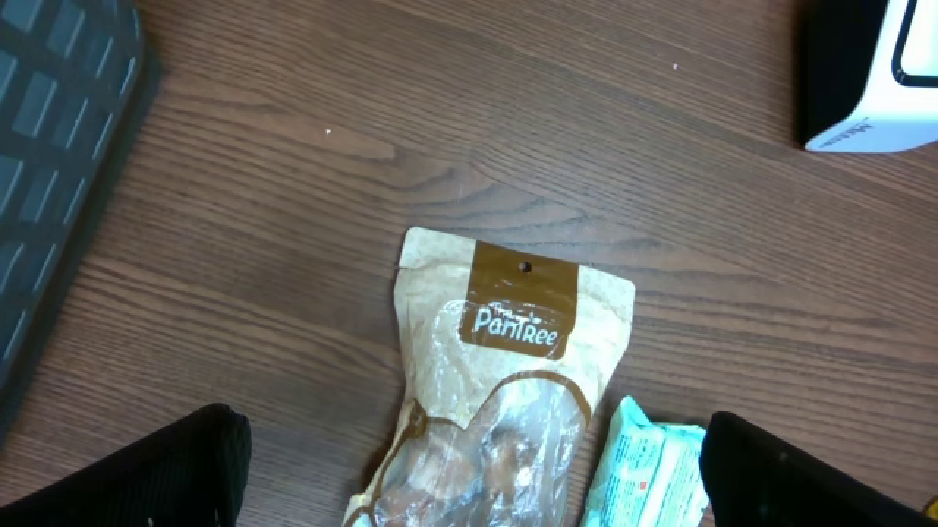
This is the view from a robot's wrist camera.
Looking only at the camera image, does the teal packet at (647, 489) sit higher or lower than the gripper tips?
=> lower
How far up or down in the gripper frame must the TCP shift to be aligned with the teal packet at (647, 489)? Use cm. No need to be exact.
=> 18 centimeters down
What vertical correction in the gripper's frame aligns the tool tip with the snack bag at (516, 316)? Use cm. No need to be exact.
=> 8 centimeters down
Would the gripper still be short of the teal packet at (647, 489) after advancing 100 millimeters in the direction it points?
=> yes
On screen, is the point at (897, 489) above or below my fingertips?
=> below
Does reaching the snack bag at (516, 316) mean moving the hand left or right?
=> right
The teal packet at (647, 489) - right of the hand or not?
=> yes
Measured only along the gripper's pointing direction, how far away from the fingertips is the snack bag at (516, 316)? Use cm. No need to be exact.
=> 17 centimeters
